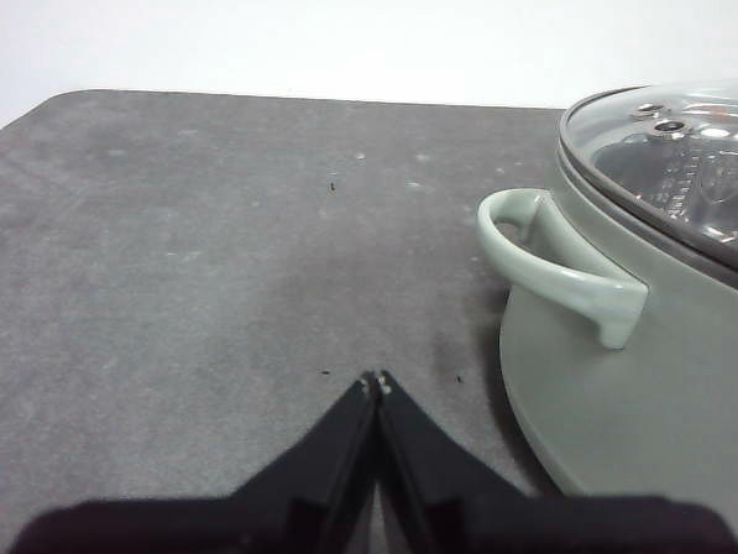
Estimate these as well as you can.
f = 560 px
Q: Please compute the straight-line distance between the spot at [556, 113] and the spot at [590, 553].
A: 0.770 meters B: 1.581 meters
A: A: 0.770 meters
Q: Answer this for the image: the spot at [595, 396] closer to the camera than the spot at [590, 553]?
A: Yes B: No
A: B: No
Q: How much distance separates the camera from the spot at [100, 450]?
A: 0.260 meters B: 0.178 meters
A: A: 0.260 meters
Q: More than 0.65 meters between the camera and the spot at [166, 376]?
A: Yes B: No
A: B: No
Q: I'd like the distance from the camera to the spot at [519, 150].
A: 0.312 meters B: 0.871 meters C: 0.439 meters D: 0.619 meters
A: D: 0.619 meters
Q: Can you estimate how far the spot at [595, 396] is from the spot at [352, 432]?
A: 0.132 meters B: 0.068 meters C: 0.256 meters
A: A: 0.132 meters
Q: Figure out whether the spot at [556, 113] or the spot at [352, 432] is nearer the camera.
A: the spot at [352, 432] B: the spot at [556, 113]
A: A: the spot at [352, 432]
